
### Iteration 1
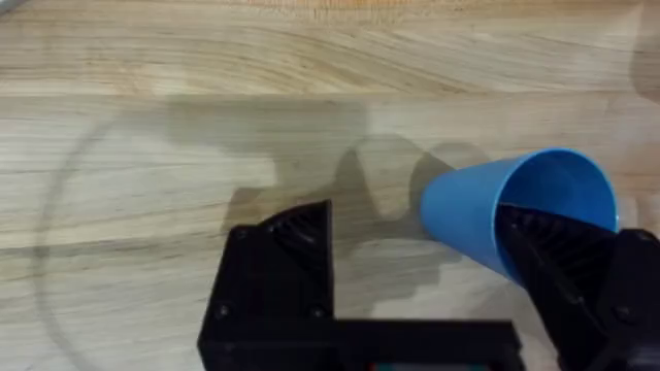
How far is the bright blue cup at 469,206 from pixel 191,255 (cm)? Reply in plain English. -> Somewhere around 17.7 cm.
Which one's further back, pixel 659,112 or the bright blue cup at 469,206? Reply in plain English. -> The farther one is pixel 659,112.
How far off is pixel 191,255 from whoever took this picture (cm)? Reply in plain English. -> Looks like 25.0 cm.

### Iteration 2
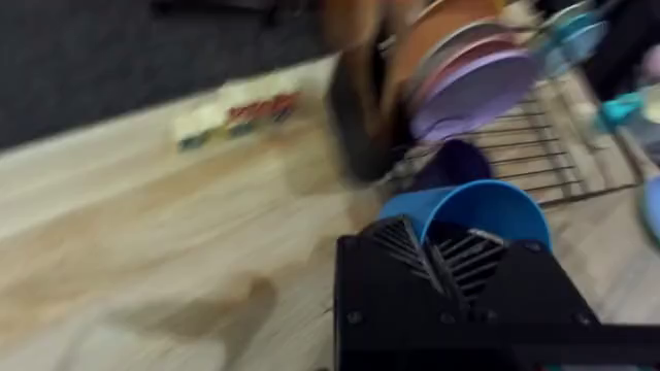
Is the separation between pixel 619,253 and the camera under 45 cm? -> nope
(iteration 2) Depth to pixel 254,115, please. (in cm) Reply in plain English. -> The depth is 46.5 cm.
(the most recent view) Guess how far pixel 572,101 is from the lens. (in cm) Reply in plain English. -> Looks like 71.2 cm.
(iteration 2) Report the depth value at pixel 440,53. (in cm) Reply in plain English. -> It's about 45.8 cm away.
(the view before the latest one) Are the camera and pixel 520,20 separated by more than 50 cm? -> nope
